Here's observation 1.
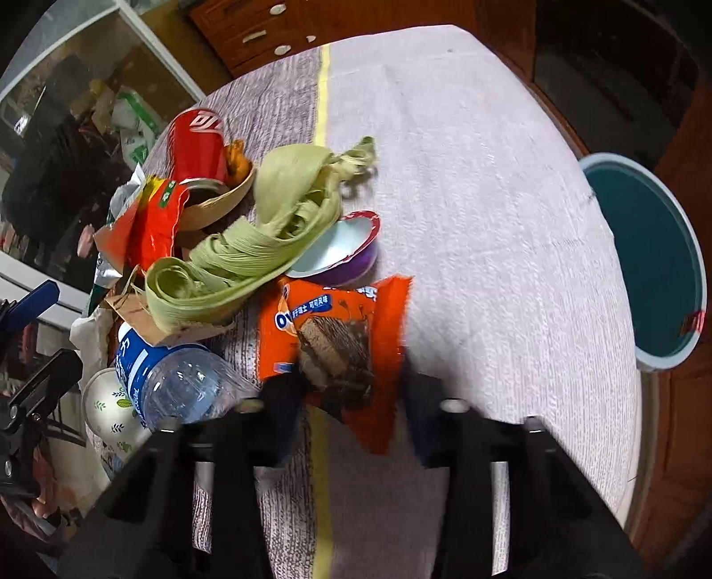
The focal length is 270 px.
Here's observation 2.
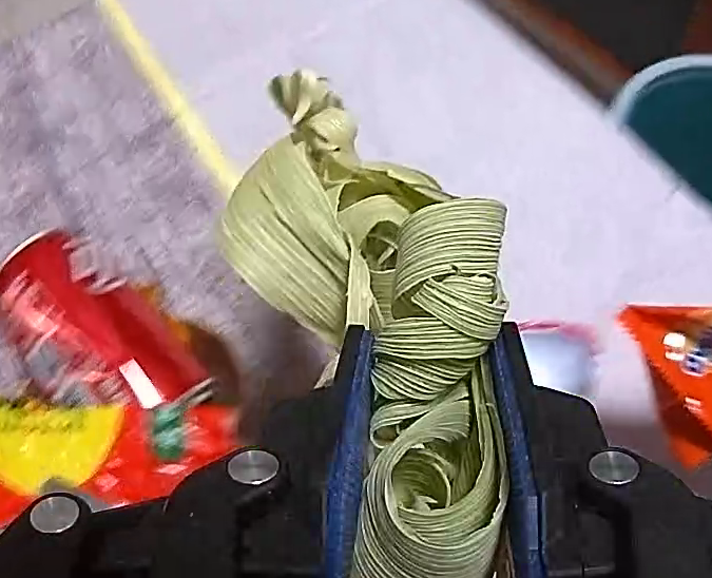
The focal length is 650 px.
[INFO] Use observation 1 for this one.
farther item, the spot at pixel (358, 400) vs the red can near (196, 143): red can near (196, 143)
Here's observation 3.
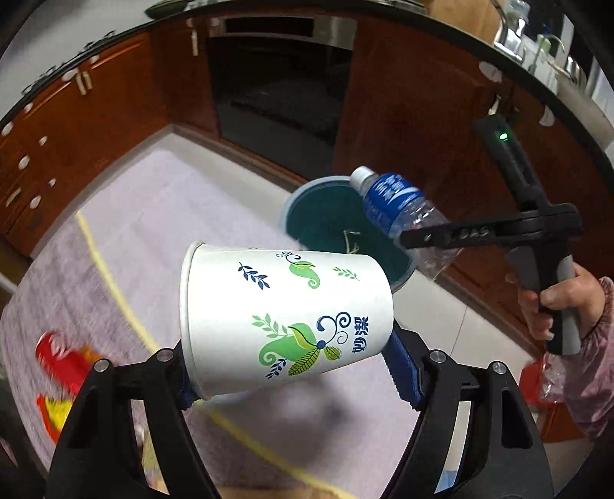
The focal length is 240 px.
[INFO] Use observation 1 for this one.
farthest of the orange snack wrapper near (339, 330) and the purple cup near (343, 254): purple cup
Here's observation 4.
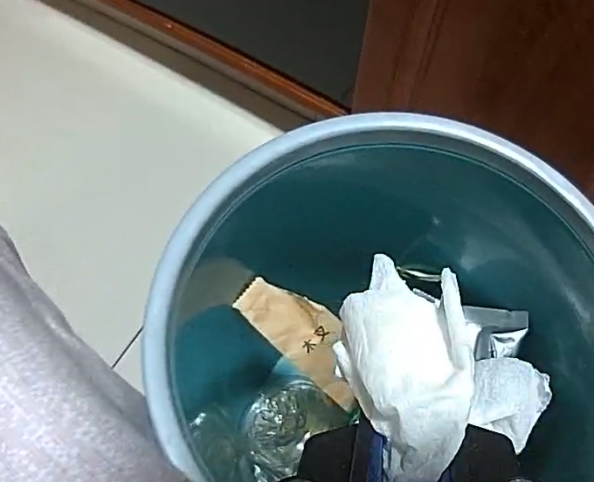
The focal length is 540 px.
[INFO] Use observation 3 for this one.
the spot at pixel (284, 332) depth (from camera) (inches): 2.9
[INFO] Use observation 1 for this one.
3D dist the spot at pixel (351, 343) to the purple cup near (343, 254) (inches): 1.9
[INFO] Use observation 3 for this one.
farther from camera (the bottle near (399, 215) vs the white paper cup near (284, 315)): bottle
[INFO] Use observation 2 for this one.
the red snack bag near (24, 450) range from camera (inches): 8.5
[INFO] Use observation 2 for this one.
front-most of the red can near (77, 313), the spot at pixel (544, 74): red can near (77, 313)
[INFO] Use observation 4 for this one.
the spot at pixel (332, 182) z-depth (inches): 11.5
